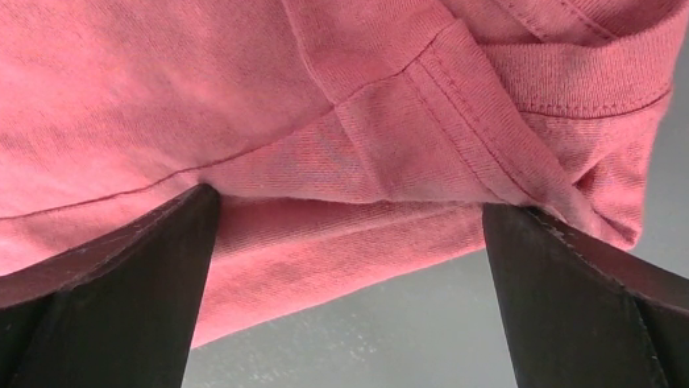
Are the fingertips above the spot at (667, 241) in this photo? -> Yes.
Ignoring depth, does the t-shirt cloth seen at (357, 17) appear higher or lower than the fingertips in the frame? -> Higher.
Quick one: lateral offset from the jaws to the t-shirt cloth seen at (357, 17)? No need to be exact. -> 3 millimetres right.
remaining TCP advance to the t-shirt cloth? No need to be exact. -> 14 millimetres.
